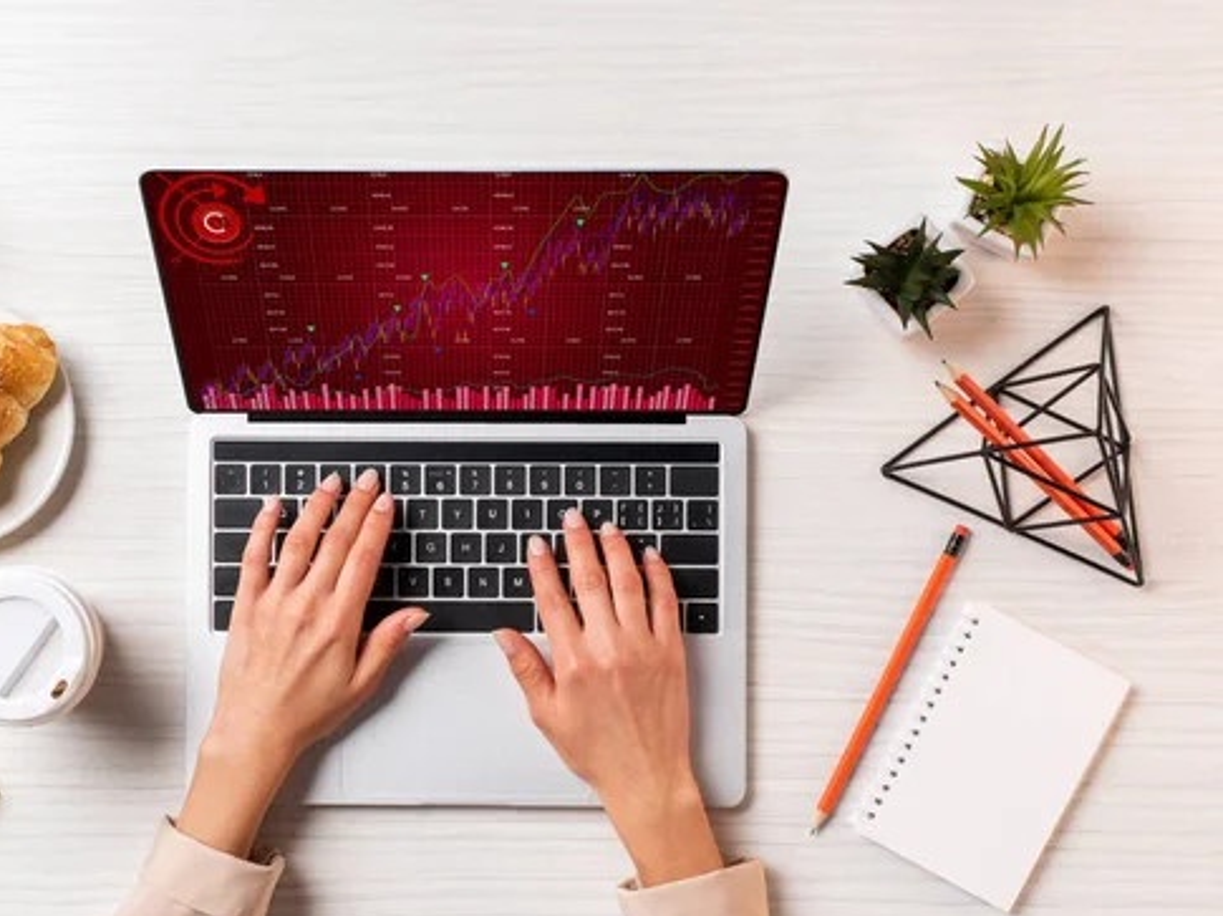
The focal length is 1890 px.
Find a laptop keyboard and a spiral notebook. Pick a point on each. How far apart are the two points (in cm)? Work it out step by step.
Laptop keyboard: pixel (485, 516), depth ≈ 100.7 cm
Spiral notebook: pixel (992, 755), depth ≈ 101.2 cm
Gap in the image plane ≈ 30.1 cm
Depth gap = 101.2 - 100.7 = 0.5 cm
Distance = √(gap in the image plane² + depth gap²) = √(30.1² + 0.5²) = 30.1 cm
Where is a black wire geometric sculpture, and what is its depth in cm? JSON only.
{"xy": [1052, 440], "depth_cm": 99.2}
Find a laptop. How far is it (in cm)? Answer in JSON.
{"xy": [470, 427], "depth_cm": 101.5}
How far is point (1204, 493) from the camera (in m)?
1.026
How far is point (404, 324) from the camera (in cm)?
99.4
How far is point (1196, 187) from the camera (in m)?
1.034
